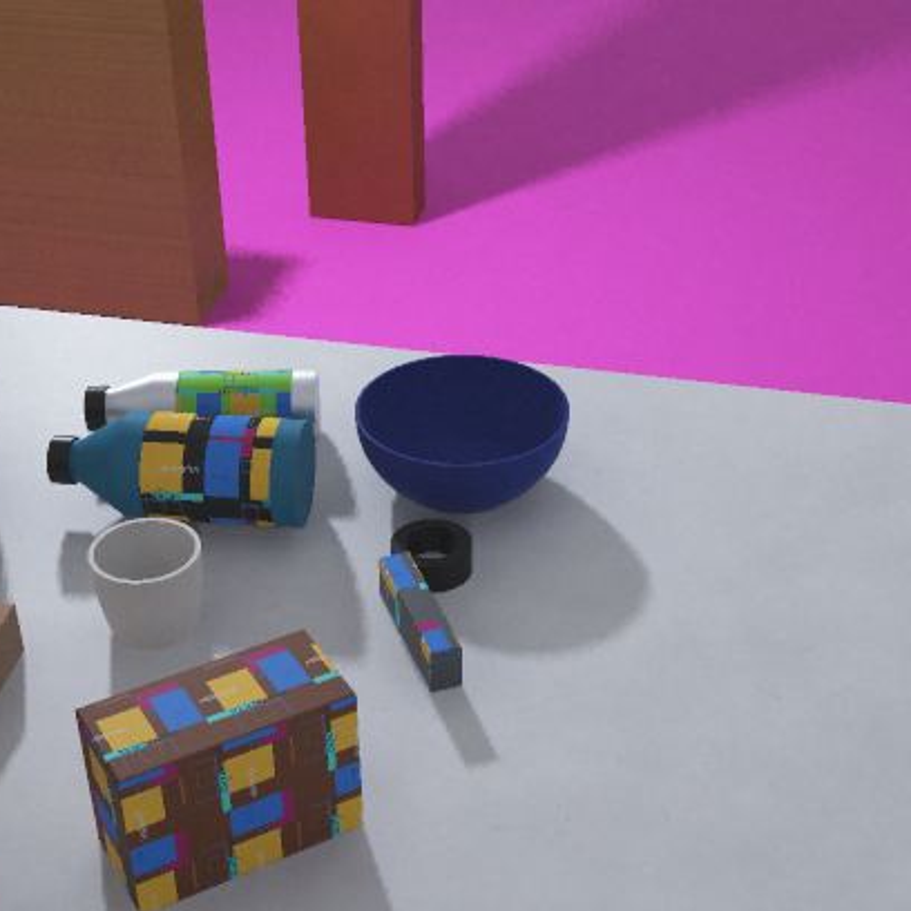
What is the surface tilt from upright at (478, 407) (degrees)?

32°

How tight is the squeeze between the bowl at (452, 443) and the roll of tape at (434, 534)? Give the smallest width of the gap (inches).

0.5 inches

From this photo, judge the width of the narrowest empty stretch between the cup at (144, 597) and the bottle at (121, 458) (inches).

1.9 inches

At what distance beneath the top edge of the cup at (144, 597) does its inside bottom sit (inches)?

1.9 inches

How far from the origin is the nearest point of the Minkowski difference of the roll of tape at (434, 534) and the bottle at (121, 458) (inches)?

2.3 inches

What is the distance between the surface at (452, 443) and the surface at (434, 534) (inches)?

4.4 inches

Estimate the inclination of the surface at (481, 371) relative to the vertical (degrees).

8°

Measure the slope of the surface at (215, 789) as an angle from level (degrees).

90°

